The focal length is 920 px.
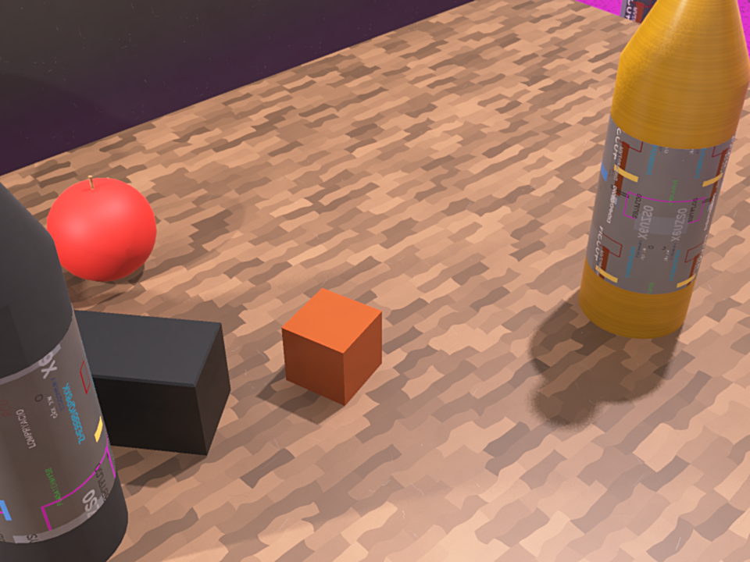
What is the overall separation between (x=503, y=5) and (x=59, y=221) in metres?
0.657

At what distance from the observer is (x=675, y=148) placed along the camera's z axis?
54.1 cm

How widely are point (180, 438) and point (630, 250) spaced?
306 millimetres

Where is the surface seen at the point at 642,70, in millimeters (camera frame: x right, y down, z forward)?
(154, -121, 530)

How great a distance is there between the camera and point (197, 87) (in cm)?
100.3

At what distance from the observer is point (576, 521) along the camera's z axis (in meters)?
0.515

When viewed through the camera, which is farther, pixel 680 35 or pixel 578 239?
pixel 578 239

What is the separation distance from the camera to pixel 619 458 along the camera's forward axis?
0.550m

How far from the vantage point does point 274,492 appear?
53.1 centimetres

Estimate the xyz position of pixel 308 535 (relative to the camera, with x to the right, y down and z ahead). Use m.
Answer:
(-0.036, 0.141, 0.508)

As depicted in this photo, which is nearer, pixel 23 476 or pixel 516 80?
pixel 23 476

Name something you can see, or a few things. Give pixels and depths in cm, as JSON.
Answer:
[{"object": "cube", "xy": [333, 346], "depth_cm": 56.1}]

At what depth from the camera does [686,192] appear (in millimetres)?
559

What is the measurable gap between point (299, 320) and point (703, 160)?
264 mm

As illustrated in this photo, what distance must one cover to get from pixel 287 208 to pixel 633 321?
29.6 centimetres

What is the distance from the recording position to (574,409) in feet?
1.909

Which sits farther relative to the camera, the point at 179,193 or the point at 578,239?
the point at 179,193

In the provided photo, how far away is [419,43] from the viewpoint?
3.333 ft
